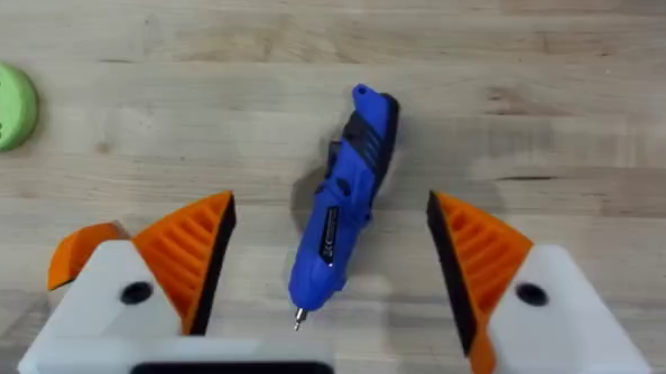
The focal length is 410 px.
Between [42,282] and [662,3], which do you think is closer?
[662,3]

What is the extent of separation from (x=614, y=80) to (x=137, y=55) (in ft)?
1.476

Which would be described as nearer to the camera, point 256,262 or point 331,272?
point 331,272

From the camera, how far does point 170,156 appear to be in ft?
1.302

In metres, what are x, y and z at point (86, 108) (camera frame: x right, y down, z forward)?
(-0.241, -0.077, 0.397)

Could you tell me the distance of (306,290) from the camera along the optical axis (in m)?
0.357

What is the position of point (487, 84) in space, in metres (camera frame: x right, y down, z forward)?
(0.144, -0.096, 0.382)

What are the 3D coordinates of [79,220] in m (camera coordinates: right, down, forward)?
(-0.252, 0.033, 0.404)

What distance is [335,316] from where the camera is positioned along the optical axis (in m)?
0.400

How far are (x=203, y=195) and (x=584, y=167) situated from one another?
36.2cm

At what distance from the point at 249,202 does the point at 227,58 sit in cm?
13.9

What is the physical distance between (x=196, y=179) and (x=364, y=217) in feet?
0.550

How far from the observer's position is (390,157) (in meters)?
0.366

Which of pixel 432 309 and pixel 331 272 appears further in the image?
pixel 432 309

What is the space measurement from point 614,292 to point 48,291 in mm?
550

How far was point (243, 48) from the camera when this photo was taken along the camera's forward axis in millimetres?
388

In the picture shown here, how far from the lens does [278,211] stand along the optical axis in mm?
396

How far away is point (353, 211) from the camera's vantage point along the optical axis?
1.167 feet

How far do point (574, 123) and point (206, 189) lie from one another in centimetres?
35.3

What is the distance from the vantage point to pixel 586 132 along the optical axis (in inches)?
15.01

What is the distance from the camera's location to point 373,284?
397mm
